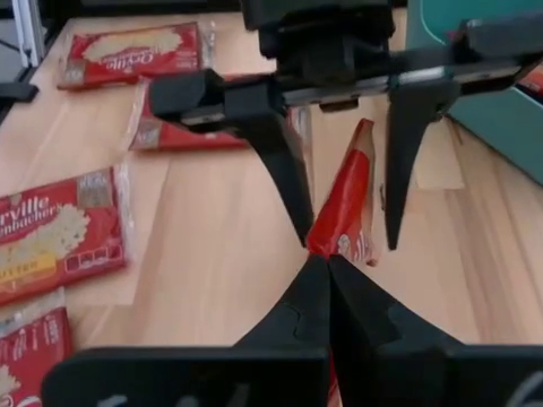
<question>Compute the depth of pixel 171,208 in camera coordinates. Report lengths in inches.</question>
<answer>13 in</answer>
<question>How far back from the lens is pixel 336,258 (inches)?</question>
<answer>4 in</answer>
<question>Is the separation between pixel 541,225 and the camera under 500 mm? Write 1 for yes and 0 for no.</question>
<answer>1</answer>
